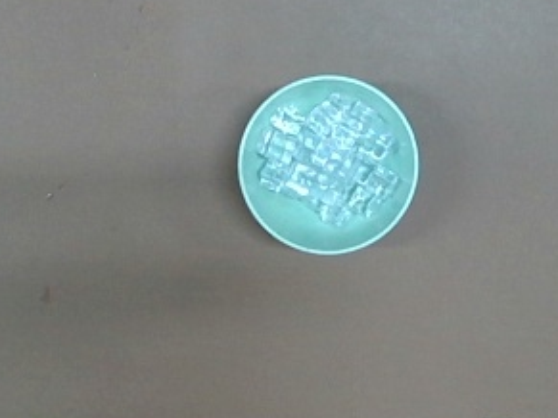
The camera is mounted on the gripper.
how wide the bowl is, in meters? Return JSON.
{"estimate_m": 0.137}

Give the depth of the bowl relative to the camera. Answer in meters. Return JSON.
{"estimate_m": 0.580}

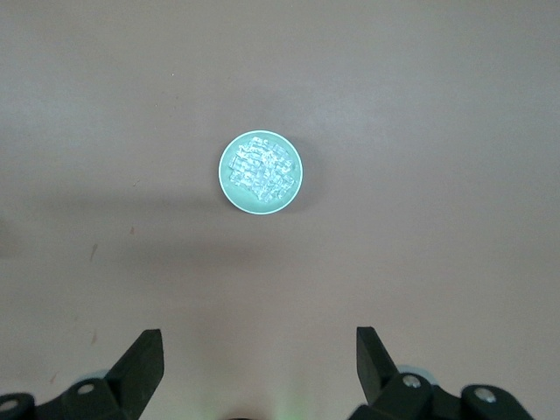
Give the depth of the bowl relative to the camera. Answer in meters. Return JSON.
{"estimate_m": 0.568}

